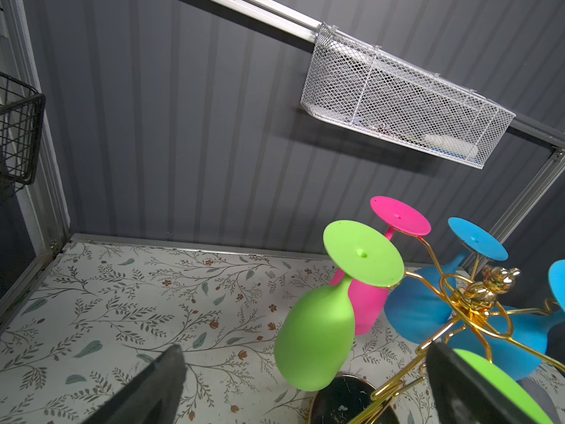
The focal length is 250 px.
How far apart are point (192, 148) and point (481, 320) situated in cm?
51.8

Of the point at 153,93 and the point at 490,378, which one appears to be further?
the point at 153,93

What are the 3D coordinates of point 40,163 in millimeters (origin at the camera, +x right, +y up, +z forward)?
(-420, 79, 480)

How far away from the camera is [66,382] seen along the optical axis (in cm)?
35.3

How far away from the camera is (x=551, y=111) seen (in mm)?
568

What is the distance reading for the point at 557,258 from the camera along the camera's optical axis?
2.032 feet

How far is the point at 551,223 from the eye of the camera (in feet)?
2.107

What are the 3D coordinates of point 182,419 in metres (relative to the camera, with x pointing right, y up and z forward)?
(-0.133, -0.262, 0.345)

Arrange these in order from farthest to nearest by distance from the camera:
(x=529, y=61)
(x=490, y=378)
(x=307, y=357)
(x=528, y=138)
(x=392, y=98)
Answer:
(x=528, y=138), (x=529, y=61), (x=392, y=98), (x=307, y=357), (x=490, y=378)

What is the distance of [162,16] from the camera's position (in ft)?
1.324

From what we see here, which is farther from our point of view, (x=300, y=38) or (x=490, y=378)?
(x=300, y=38)

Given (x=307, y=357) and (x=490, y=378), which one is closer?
(x=490, y=378)

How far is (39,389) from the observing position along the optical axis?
343 millimetres

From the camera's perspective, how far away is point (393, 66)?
1.168ft

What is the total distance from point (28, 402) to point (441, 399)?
47.0cm

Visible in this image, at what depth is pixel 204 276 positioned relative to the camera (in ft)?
1.770

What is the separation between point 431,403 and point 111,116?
75.1 cm

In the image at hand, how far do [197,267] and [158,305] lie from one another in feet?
0.349

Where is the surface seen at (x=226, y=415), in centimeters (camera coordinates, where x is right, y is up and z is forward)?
(-7.7, -27.1, 35.6)

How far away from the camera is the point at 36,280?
0.469 meters

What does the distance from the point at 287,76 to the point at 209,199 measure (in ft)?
0.973

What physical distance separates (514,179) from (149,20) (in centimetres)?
95.2

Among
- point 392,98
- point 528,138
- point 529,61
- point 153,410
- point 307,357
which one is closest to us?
point 153,410
